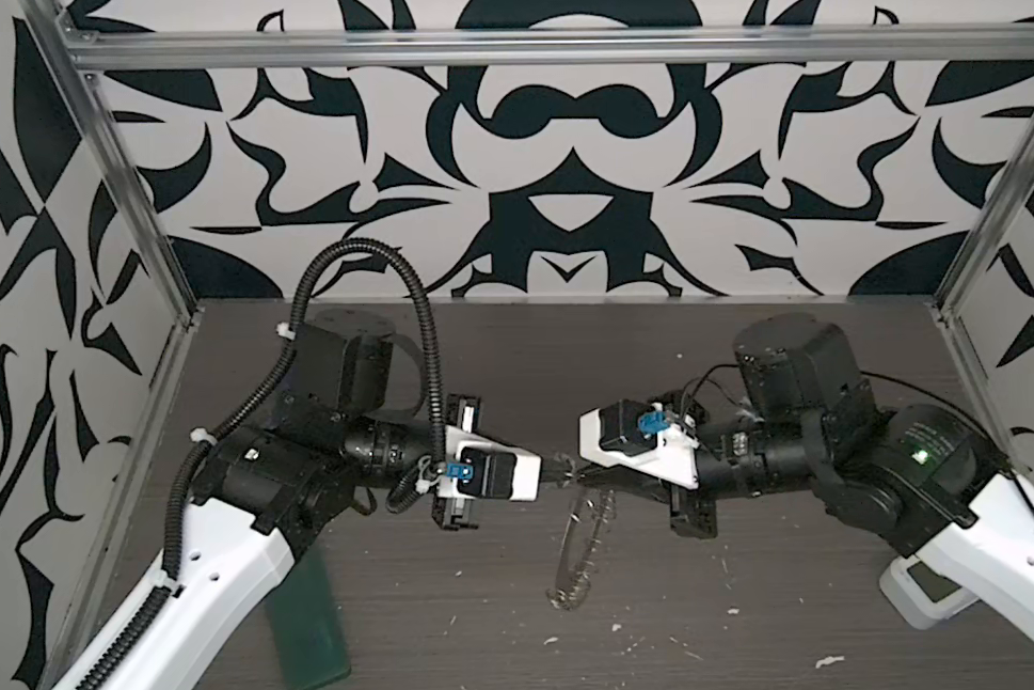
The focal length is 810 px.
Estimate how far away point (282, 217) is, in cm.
113.8
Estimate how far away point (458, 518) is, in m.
0.589
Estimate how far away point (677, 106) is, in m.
1.035
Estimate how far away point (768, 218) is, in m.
1.174
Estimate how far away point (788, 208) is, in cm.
115.2
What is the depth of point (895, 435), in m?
0.491
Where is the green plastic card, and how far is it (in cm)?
(312, 637), 88.1 cm
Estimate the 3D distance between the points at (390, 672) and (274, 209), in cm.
65.5
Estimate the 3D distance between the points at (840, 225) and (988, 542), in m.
0.819
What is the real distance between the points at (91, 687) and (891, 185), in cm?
110.1
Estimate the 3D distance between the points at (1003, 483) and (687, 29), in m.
0.672
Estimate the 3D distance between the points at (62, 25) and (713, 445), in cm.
87.1
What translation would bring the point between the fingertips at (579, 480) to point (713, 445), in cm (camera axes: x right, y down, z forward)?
8.9, -3.4, -8.2
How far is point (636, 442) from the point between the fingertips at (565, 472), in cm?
13.4
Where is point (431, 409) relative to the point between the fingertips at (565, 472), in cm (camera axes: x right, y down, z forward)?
-9.0, -5.4, -12.8
